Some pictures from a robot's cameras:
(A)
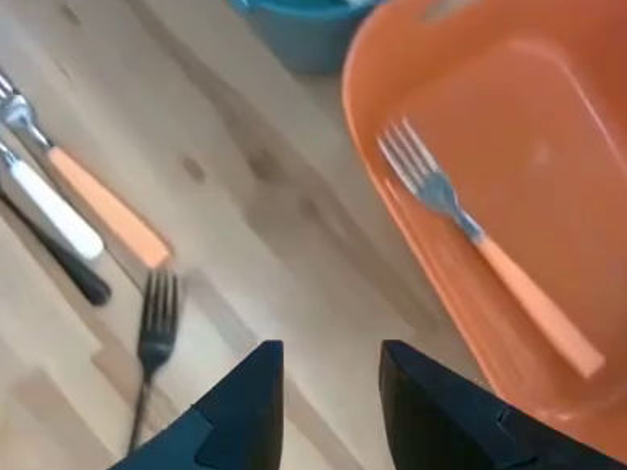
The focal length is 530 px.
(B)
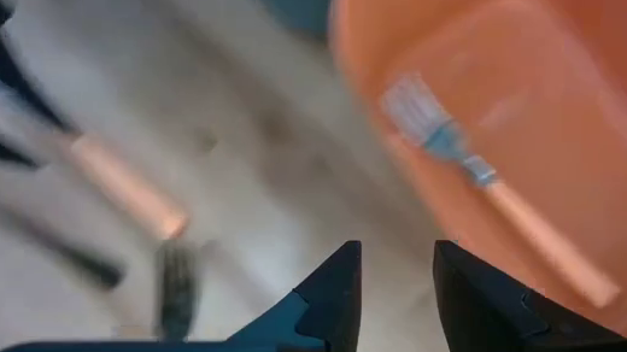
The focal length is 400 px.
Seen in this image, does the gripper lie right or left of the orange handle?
left

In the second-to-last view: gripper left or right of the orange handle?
right

